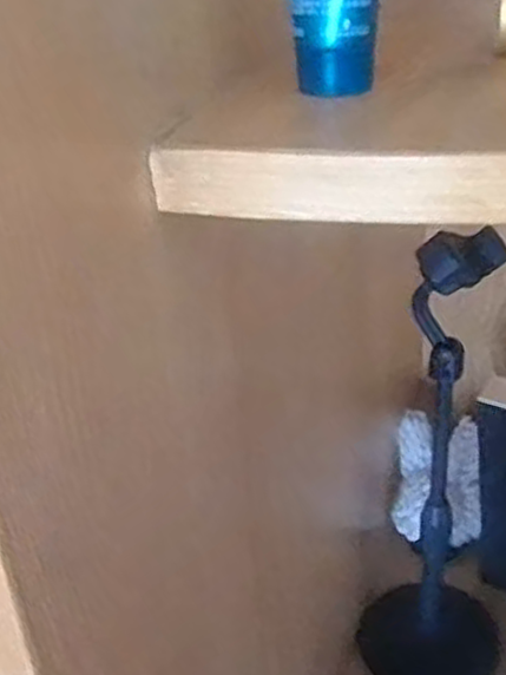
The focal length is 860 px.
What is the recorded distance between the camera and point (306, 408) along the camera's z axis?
1.619 ft

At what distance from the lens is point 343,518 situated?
64.4 cm

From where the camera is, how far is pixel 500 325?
2.520ft

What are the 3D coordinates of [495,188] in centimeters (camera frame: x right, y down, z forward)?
(7.2, -4.4, 25.5)

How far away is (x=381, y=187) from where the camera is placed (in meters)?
0.261

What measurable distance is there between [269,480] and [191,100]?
0.700 feet

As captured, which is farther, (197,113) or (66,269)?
(197,113)

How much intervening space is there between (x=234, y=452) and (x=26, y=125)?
0.205 m

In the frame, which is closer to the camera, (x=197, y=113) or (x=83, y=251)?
(x=83, y=251)

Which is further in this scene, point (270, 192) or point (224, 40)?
point (224, 40)

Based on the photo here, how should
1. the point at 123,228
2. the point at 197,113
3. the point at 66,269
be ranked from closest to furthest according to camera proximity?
the point at 66,269 < the point at 123,228 < the point at 197,113

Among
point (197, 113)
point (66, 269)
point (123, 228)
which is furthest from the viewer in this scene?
point (197, 113)

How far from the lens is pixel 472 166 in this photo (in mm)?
254

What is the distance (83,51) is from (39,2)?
2.0cm

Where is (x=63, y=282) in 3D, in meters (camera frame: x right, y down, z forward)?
(-0.053, -0.015, 0.245)

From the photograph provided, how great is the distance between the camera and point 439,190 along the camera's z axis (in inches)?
10.17

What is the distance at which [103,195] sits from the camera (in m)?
0.261

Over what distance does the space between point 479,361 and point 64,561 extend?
59.4 centimetres

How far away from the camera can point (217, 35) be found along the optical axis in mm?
323

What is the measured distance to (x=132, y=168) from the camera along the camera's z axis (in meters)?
0.272

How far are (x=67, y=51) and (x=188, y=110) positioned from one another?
0.066 meters

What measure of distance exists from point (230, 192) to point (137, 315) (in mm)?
51

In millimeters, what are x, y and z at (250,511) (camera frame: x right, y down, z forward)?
(-1, 87, 422)
